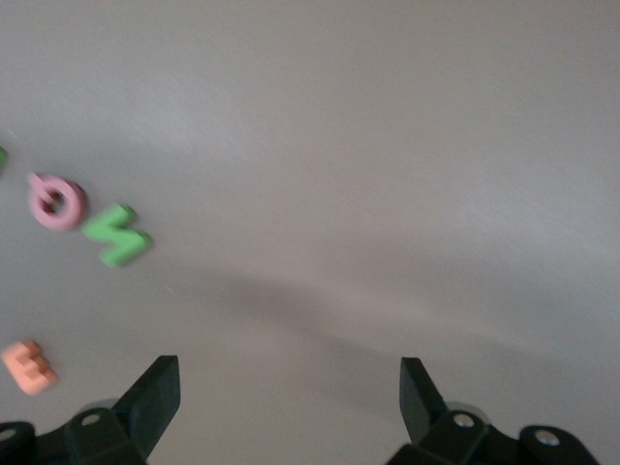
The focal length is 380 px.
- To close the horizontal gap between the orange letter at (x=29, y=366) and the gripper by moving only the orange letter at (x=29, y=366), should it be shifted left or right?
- Right.
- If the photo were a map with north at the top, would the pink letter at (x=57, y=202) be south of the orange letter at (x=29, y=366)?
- No.
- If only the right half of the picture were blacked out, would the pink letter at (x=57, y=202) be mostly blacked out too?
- No.
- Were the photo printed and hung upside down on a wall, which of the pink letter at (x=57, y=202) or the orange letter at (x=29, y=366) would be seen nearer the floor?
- The pink letter.
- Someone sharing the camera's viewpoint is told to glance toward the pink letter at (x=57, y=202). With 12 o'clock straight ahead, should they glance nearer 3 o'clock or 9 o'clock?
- 9 o'clock.
